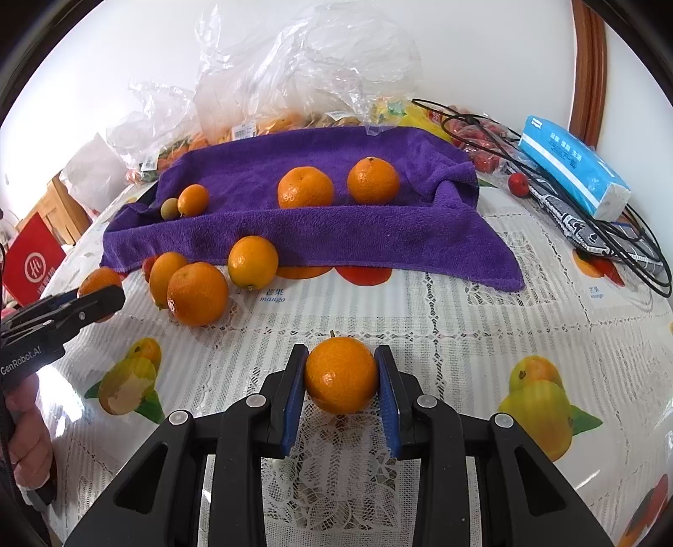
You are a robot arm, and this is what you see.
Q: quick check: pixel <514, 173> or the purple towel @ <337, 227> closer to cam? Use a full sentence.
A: Measured from the camera, the closer of pixel <514, 173> and the purple towel @ <337, 227> is the purple towel @ <337, 227>.
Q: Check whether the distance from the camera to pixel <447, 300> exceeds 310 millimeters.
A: no
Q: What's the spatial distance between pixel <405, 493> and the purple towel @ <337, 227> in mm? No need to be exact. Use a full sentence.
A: A straight line from pixel <405, 493> to the purple towel @ <337, 227> would be 146 millimeters long.
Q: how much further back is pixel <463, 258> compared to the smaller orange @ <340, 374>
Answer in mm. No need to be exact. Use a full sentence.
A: Compared with the smaller orange @ <340, 374>, pixel <463, 258> is farther from the lens by 56 millimeters.
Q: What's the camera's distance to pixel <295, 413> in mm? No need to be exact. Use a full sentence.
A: The camera is separated from pixel <295, 413> by 81 millimeters.
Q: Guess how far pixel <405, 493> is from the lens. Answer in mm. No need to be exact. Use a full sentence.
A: The range from the camera to pixel <405, 493> is 81 millimeters.
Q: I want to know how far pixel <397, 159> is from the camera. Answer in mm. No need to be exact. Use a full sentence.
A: The depth of pixel <397, 159> is 268 millimeters.
